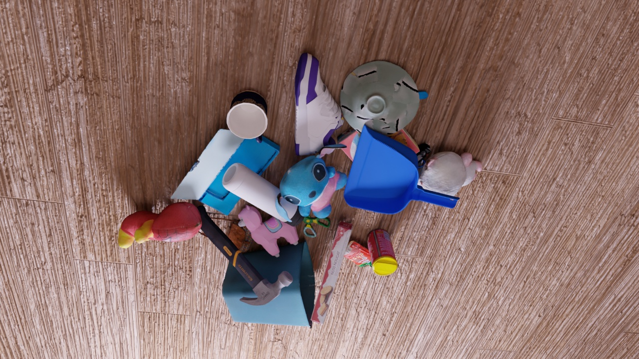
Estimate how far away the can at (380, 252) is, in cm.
125.4
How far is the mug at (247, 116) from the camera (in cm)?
101.5
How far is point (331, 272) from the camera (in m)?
1.220
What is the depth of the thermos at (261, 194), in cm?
112.0
